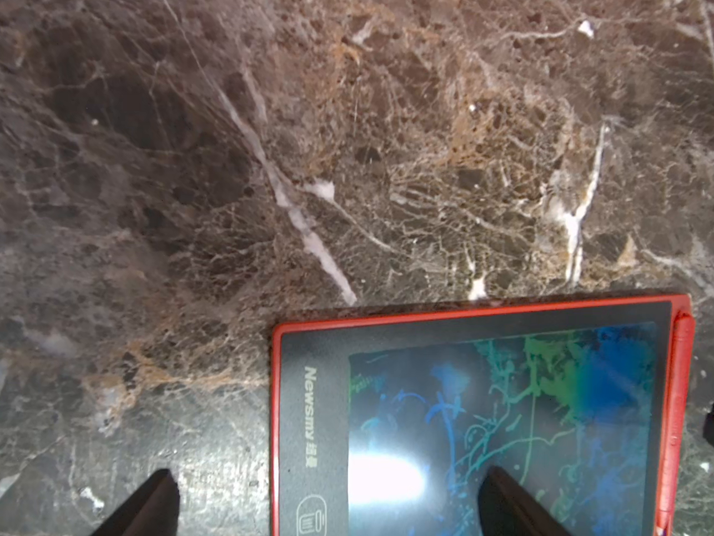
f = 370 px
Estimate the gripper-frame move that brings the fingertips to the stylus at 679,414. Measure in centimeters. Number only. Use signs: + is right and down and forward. [+18.7, +6.2, +8.4]
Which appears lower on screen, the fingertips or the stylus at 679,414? The fingertips.
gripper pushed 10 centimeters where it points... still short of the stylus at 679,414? No.
